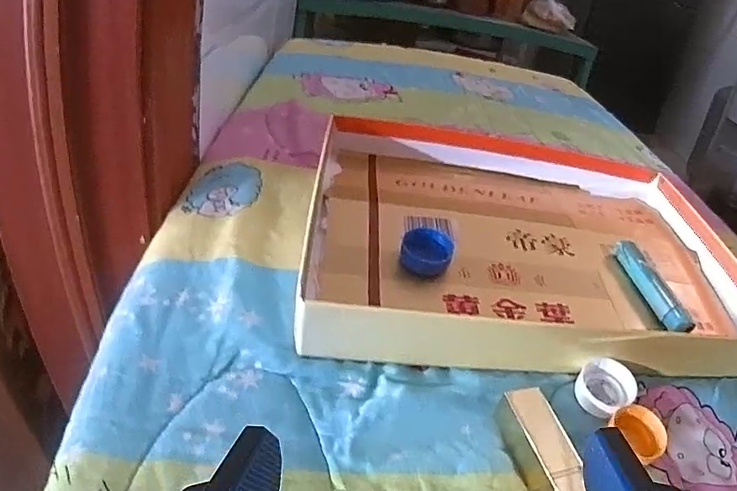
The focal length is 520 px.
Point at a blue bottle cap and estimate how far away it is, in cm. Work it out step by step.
Pixel: (424, 254)
Edges: (401, 246), (450, 258)
Span in pixels = √((450 - 401)² + (258 - 246)²) = 50 px
True span ≈ 3.0 cm
Distance from the camera = focal length × true span / span in pixels = 520 × 3.0 / 50 = 31.2 cm
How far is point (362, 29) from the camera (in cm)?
183.4
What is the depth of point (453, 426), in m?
0.220
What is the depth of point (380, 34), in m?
1.850
